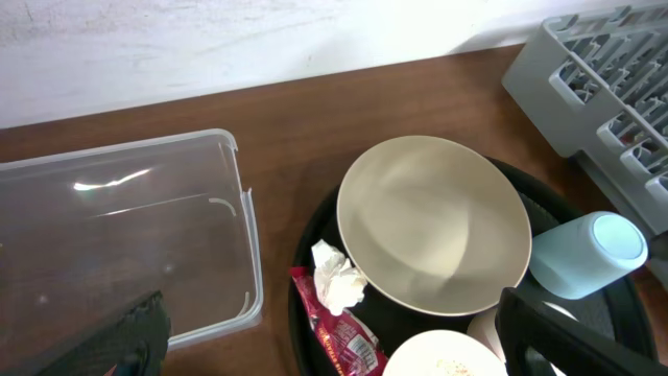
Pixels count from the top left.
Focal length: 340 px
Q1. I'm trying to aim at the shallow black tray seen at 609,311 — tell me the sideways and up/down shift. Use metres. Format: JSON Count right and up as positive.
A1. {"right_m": 0.30, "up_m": -0.21}

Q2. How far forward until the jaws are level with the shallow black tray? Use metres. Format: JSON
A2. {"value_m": 0.20}

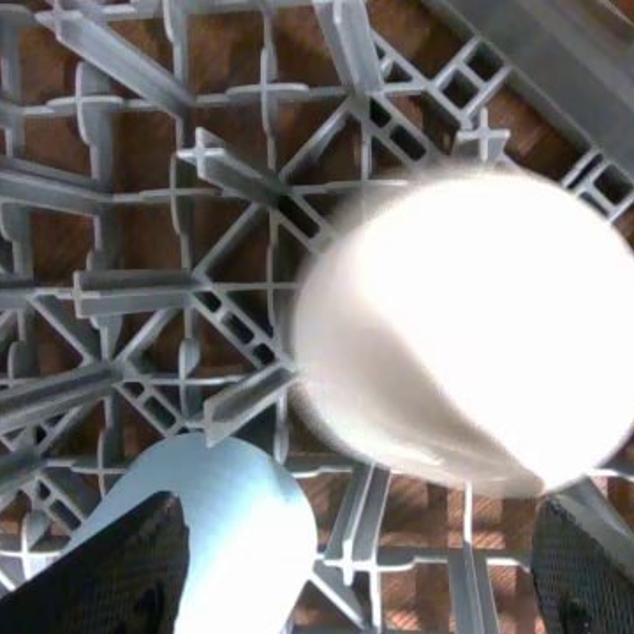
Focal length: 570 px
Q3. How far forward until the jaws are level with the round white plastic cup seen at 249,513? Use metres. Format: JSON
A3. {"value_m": 0.06}

